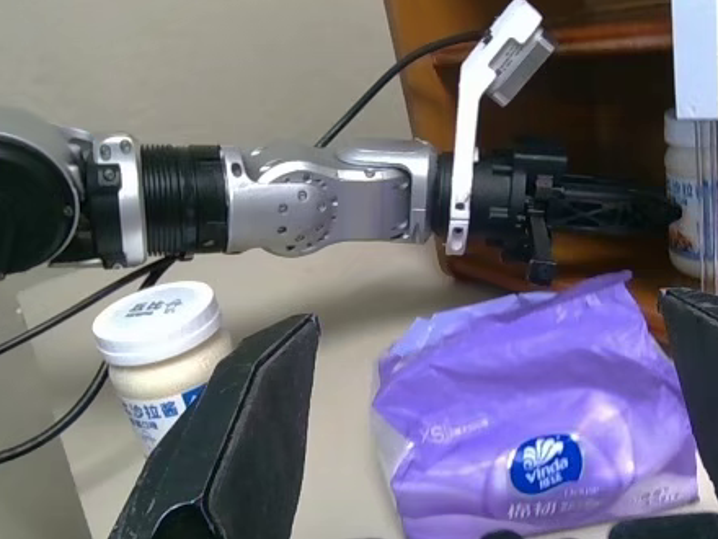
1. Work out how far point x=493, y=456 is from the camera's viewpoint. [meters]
Estimated at 0.212 meters.
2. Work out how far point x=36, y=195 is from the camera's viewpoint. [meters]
Estimated at 0.271 meters.
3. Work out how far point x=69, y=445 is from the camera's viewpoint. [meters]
Estimated at 0.335 meters.
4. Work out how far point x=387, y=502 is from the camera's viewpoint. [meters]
Estimated at 0.255 meters.
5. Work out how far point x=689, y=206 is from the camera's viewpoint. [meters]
Estimated at 0.274 meters.
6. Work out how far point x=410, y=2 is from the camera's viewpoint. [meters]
Estimated at 0.404 meters.
